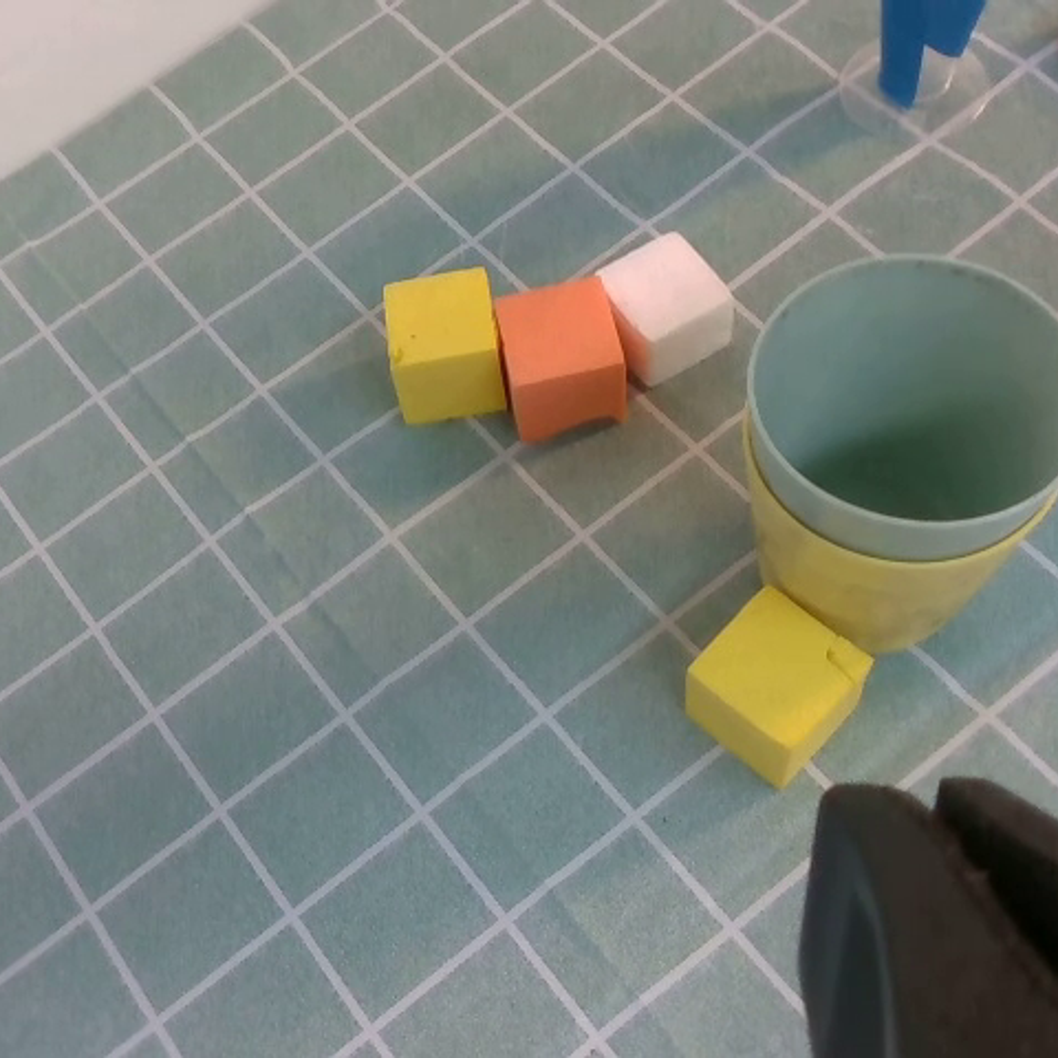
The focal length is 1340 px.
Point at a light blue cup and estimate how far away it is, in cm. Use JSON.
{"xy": [920, 395], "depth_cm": 37.9}
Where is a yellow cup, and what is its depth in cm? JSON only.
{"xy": [880, 605], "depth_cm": 35.4}
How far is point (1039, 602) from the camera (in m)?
0.406
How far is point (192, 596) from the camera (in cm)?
46.1
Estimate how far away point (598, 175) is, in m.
0.521
